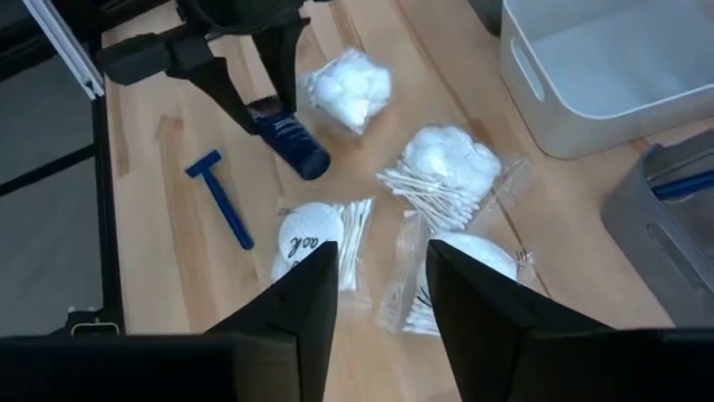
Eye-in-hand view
Is 50 centimeters more than the distance from the fingertips to the grey bin at (661, 230)? Answer: yes
Relative to my gripper, is the white bin at (608, 59) on the left or the right? Answer: right
In gripper-forward terms, how far away is the white bin at (608, 59) from the tips? Answer: about 25.6 centimeters
